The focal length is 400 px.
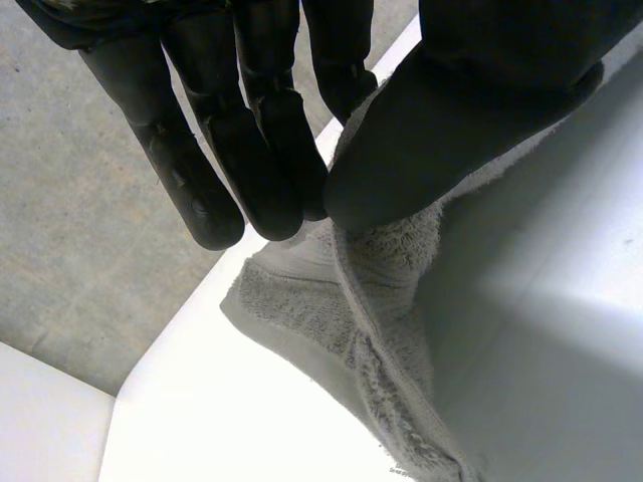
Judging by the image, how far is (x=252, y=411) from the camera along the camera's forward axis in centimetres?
28.3

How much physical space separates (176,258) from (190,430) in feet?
1.16

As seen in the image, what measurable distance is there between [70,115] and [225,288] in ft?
1.10

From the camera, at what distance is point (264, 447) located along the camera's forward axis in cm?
24.6

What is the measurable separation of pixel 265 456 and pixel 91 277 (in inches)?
19.29

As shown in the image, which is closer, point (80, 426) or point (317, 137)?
point (80, 426)

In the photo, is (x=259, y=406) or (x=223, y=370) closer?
(x=259, y=406)

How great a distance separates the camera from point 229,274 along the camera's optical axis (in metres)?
0.55

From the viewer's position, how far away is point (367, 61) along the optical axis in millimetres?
707

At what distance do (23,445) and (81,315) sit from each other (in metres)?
0.21

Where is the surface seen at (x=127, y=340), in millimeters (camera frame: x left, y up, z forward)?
(317, -157, 636)

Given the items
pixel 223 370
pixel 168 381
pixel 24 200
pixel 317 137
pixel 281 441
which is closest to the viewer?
pixel 281 441

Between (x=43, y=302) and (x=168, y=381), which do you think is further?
(x=43, y=302)

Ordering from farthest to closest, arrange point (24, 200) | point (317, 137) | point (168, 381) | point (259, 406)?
point (317, 137), point (24, 200), point (168, 381), point (259, 406)

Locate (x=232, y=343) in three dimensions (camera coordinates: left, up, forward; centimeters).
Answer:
(8.9, -9.8, 38.8)

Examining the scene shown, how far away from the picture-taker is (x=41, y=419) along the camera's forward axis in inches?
19.15

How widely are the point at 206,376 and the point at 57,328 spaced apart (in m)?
0.35

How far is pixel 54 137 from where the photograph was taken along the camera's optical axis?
1.823 ft

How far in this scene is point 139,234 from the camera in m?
0.62

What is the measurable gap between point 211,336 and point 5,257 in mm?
354

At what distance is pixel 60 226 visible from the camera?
576mm

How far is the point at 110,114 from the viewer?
1.891ft

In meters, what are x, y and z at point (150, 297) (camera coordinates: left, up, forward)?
(0.280, -0.087, 0.639)
